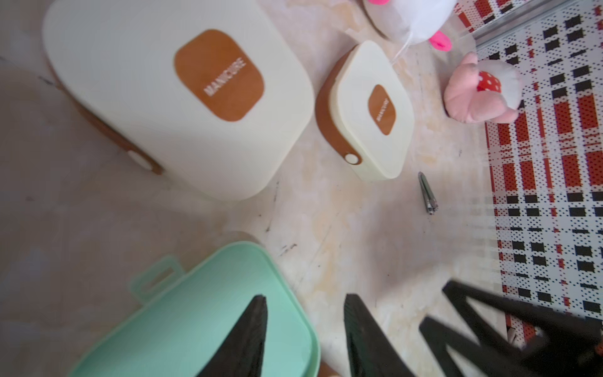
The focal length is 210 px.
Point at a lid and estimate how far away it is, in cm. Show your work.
Location: (369, 101)
Edge pixels: (345, 63), (402, 165)
Span in the image = sqrt((402 - 345)^2 + (165 - 63)^2) = 117 px
Real span: about 10.6 cm
Distance from the camera = focal length * real span / span in the image = 210 * 10.6 / 117 = 19.0 cm
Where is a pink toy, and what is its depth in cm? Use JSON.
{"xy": [482, 93], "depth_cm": 32.1}
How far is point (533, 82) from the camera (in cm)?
51.8
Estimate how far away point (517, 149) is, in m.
0.538
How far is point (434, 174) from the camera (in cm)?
32.3
